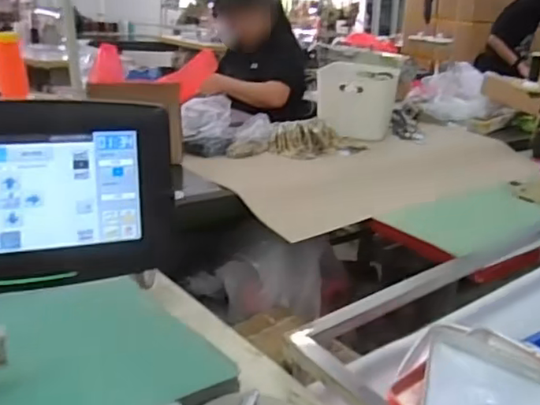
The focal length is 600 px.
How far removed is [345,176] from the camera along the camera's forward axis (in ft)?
5.372

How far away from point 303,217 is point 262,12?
94.1 centimetres

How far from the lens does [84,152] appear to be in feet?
1.549

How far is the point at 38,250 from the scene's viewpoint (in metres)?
0.478

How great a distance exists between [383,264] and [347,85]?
2.382 ft

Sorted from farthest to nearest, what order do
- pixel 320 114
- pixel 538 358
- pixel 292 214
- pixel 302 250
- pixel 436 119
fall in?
pixel 436 119 → pixel 320 114 → pixel 292 214 → pixel 302 250 → pixel 538 358

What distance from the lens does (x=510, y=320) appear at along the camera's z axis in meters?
1.271

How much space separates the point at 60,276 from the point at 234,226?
0.889 m

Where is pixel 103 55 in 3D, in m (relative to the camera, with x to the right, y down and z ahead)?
(-0.372, -0.338, 1.405)

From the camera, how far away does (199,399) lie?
2.465 feet

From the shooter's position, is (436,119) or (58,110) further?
(436,119)

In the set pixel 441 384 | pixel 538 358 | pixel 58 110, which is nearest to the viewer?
pixel 58 110

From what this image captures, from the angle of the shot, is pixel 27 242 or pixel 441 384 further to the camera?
pixel 441 384

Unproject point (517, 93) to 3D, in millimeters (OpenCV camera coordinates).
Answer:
(893, -394, 2036)

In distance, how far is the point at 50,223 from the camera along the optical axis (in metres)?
0.476

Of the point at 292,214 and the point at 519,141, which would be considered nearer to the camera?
the point at 292,214

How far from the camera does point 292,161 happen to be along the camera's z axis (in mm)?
1622

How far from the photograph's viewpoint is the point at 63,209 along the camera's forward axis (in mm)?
476

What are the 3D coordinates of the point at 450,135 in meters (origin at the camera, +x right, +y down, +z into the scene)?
(0.549, -0.203, 1.745)

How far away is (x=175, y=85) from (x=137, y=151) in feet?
3.259

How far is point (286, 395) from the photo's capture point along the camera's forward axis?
30.74 inches

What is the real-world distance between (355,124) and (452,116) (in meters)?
0.473

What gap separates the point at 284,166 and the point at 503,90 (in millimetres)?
969
